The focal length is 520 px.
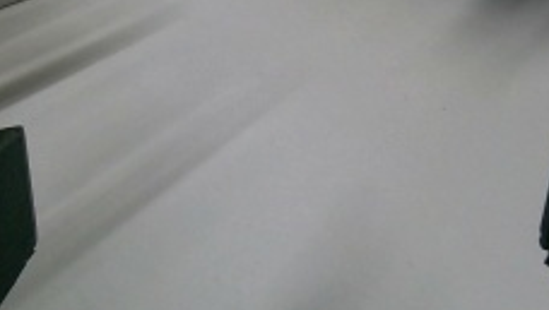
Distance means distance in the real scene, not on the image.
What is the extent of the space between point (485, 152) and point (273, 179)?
0.338 feet

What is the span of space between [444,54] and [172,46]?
0.148 meters

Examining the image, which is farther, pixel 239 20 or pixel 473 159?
pixel 239 20

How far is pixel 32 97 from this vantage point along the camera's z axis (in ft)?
0.652

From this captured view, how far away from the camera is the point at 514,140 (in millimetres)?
251

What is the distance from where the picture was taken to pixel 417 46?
0.286m

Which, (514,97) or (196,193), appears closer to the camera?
(196,193)

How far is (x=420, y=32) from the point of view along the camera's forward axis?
29.6cm

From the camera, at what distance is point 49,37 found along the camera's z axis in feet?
0.732

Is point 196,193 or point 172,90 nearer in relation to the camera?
point 196,193

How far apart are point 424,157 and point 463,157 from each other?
0.019 m

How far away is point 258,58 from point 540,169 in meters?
0.136

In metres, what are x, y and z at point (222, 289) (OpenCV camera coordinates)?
(-0.017, 0.042, 0.168)

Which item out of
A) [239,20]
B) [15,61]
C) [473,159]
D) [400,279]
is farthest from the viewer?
[239,20]

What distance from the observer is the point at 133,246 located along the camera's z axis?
169mm

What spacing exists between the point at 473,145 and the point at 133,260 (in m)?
0.159

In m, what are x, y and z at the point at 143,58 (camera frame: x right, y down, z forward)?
(-0.059, -0.043, 0.228)

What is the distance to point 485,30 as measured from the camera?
314mm

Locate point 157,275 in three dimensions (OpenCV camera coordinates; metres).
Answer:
(-0.037, 0.037, 0.165)

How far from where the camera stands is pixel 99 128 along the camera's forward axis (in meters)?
0.197

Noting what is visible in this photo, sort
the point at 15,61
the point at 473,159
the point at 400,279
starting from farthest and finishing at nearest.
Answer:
the point at 473,159 → the point at 15,61 → the point at 400,279

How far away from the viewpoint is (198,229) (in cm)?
17.9

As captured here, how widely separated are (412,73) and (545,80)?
0.266 feet
